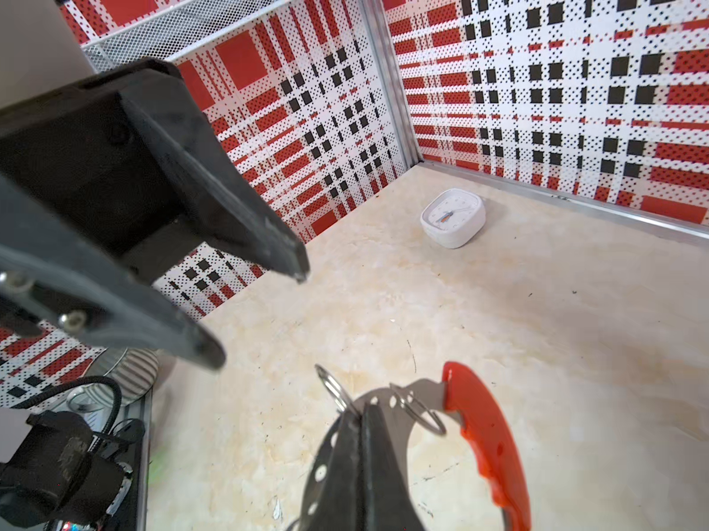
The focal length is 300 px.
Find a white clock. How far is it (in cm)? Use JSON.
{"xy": [455, 214], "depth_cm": 50.0}
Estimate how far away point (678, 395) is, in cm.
26.7
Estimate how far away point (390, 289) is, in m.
0.488
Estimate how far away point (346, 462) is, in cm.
7.0
